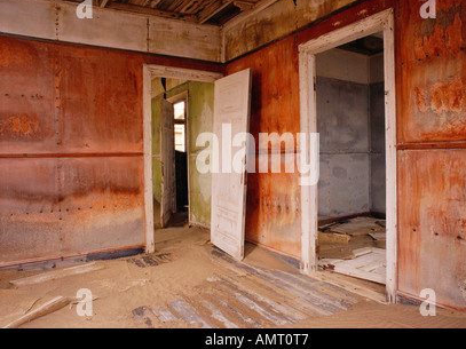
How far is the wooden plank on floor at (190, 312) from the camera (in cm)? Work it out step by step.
Opposite edges: (175, 300), (204, 327)
True span ≈ 33.9 cm
Apparent span = √((204 - 175)² + (327 - 300)²) = 40 px
Focal length ≈ 340 px
Distance = focal length · true span / apparent span = 340 · 33.9 / 40 = 288.1 cm
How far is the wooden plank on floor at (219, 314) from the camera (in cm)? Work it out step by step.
Opposite edges: (203, 302), (236, 328)
True span ≈ 34.1 cm
Apparent span = √((236 - 203)² + (328 - 302)²) = 42 px
Distance = focal length · true span / apparent span = 340 · 34.1 / 42 = 276.0 cm
